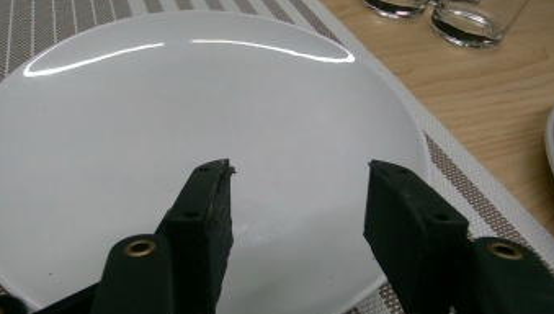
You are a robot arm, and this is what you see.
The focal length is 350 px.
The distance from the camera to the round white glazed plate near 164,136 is 6.7 inches.
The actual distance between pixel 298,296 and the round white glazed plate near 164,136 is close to 3.9 inches.
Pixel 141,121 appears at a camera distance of 6.9 inches.
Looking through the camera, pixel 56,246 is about 4.8 inches away.
